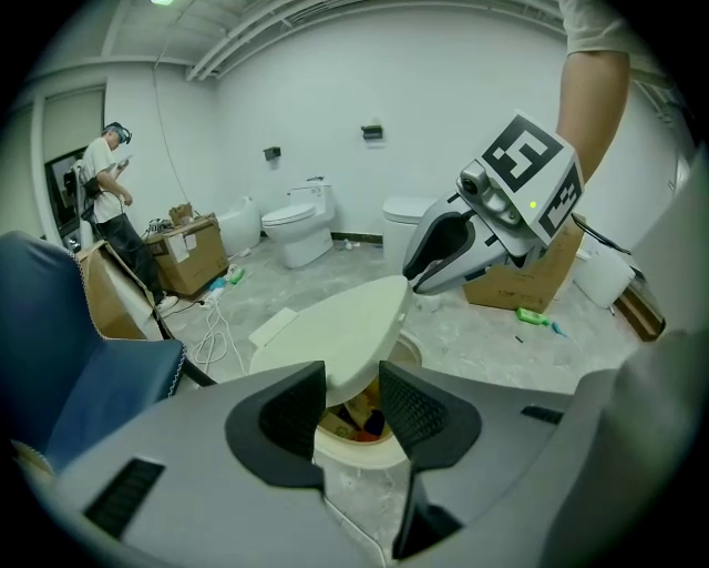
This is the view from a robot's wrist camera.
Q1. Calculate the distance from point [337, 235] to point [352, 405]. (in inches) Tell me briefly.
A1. Measured in 3D, the distance from point [337, 235] to point [352, 405] is 69.8 in.

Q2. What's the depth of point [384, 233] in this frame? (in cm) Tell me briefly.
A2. From the lens, point [384, 233] is about 102.3 cm away.

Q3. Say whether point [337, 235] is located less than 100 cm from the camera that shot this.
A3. no

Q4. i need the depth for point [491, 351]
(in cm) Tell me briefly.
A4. The estimated depth of point [491, 351] from the camera is 66.2 cm.

